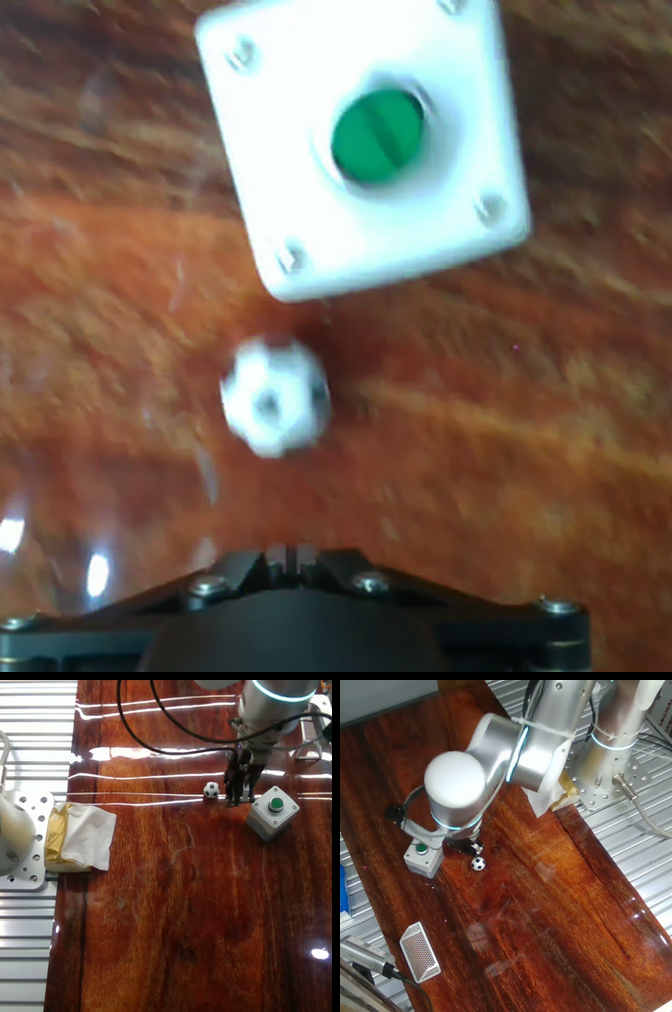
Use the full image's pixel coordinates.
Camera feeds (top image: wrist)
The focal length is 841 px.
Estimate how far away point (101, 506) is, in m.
0.292
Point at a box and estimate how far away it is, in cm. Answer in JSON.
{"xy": [360, 144], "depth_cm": 19.0}
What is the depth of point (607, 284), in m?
0.282
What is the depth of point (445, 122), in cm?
19.5
